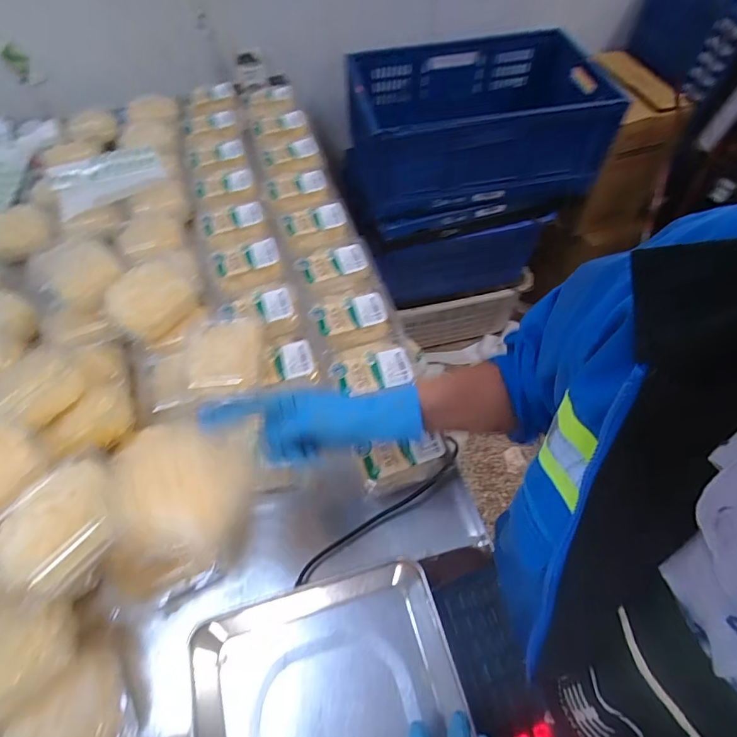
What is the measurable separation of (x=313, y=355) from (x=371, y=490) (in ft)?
0.722

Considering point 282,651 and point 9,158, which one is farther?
point 9,158

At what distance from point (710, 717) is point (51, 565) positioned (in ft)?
1.665

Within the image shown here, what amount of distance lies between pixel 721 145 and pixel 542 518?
1.361 meters

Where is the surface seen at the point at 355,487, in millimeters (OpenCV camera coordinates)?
(-19, 177, 672)

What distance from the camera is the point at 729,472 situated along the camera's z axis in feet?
0.600

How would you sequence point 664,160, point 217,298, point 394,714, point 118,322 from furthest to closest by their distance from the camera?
point 664,160 → point 217,298 → point 118,322 → point 394,714

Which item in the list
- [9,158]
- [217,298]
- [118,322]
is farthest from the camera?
[9,158]

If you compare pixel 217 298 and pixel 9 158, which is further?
pixel 9 158

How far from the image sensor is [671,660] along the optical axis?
24.4 cm

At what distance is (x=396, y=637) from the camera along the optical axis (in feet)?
1.426

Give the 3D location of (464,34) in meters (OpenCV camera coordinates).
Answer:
(0.269, -0.935, 1.261)

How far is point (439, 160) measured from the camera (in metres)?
1.002

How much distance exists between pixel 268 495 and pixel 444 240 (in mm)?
851

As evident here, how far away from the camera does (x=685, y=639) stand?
0.773ft

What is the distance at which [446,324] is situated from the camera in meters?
1.523

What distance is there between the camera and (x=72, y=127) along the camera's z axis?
3.263 feet

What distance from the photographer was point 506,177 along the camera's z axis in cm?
109.2

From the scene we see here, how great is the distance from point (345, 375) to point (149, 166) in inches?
25.09

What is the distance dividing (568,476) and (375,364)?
14.79 inches

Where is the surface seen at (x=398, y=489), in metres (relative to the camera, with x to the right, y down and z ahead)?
(0.039, 0.155, 0.580)

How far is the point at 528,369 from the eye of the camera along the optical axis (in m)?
0.434

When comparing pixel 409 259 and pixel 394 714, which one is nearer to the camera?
pixel 394 714
